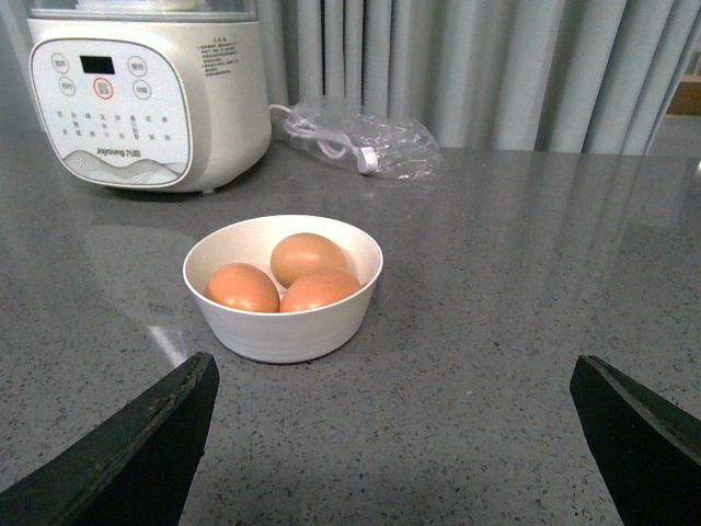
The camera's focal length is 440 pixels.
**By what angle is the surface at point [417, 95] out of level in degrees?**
90

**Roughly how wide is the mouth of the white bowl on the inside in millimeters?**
113

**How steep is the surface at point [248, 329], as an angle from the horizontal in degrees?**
73

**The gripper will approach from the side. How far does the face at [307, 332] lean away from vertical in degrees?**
15

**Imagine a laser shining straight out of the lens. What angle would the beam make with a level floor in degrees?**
30

